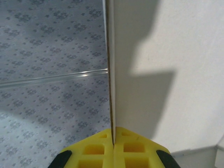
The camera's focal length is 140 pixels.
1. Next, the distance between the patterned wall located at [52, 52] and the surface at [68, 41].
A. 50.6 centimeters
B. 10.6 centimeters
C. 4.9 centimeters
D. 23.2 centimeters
B
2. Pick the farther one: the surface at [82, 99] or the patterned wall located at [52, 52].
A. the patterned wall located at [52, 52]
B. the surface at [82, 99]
B
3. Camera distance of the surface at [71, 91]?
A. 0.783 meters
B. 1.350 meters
A
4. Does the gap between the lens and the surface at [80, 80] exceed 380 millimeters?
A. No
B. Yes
B
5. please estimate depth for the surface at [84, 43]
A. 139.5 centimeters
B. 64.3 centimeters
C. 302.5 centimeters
B
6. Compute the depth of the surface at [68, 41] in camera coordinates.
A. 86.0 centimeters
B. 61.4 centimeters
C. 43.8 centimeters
B
